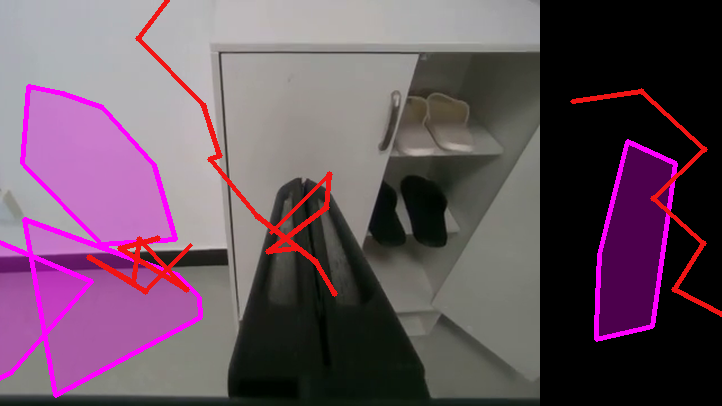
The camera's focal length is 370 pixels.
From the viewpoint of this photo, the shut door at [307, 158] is 19.0 inches away.
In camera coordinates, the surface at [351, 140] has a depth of 18.6 inches.
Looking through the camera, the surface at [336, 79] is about 16.2 inches away.
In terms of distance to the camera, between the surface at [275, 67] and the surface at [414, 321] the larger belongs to the surface at [414, 321].
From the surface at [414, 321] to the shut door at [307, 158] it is 25.1 inches.
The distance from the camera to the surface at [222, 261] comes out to 39.4 inches.
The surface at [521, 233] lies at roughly 23.4 inches from the camera.
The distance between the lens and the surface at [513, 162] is 22.6 inches.
